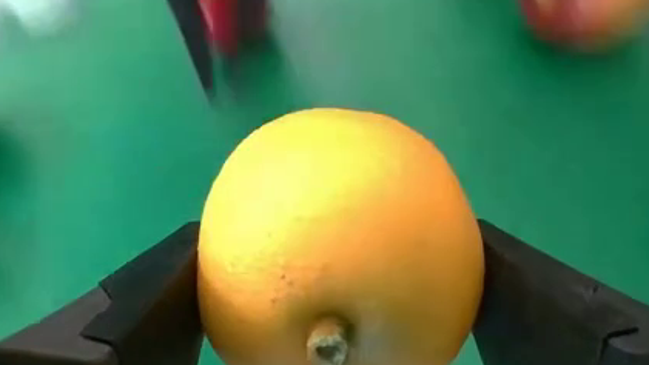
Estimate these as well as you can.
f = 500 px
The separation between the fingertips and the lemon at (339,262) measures 3 centimetres.
